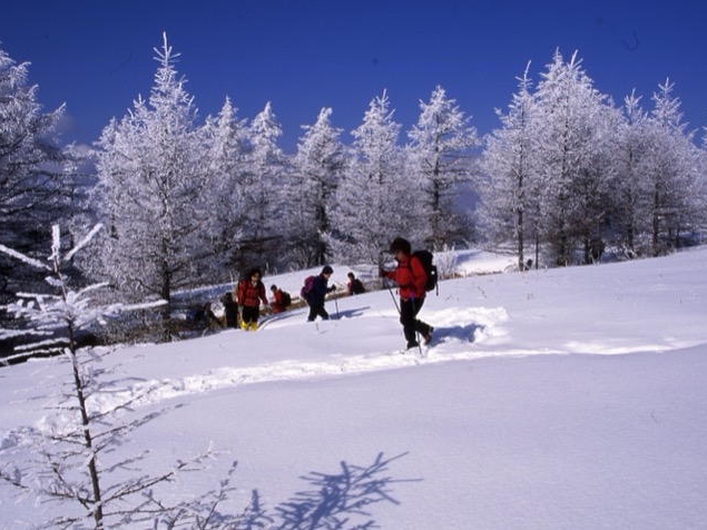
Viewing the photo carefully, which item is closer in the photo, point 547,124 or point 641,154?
point 547,124

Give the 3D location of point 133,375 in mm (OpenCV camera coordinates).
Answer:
(-2969, 1492, 6661)

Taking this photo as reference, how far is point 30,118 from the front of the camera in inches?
577

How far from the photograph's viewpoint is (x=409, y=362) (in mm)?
6391

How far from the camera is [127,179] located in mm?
14149

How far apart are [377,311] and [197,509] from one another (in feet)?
28.1

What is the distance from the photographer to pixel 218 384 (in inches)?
234

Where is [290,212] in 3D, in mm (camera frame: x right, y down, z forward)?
(-5116, -4266, 39901)

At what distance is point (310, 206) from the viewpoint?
128 feet

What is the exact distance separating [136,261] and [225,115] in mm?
27924

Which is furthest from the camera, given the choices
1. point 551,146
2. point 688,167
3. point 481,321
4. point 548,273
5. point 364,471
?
point 688,167

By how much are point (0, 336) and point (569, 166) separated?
26.3 m

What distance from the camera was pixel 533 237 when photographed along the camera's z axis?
88.4ft

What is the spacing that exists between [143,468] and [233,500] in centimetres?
89

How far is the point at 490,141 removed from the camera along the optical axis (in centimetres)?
2827

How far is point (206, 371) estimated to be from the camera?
261 inches

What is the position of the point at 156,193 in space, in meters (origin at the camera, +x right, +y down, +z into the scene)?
(-5.46, -1.99, 13.71)

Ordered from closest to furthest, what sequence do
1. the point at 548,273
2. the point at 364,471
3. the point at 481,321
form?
the point at 364,471 < the point at 481,321 < the point at 548,273

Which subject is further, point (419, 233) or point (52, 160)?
point (419, 233)

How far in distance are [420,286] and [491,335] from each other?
1.51 meters

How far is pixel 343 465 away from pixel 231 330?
34.9ft

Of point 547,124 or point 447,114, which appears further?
point 447,114

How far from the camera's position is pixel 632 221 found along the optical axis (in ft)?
95.0
